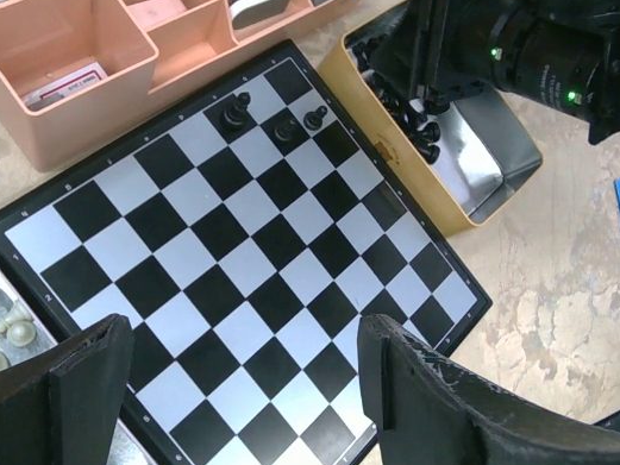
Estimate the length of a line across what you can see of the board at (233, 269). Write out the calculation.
Real size ≈ 27.8 cm
Opposite edges: (129, 134), (370, 445)
Size in the image = √((370 - 129)² + (445 - 134)²) = 393 px
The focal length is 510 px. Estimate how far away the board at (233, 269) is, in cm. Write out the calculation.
Depth = focal length × real size / size in the image = 510 × 27.8 / 393 = 36.1 cm
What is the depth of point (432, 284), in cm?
41.8
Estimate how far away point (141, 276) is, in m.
0.335
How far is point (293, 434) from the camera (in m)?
0.347
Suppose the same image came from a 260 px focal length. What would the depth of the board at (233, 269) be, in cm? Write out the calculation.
Depth = focal length × real size / size in the image = 260 × 27.8 / 393 = 18.4 cm
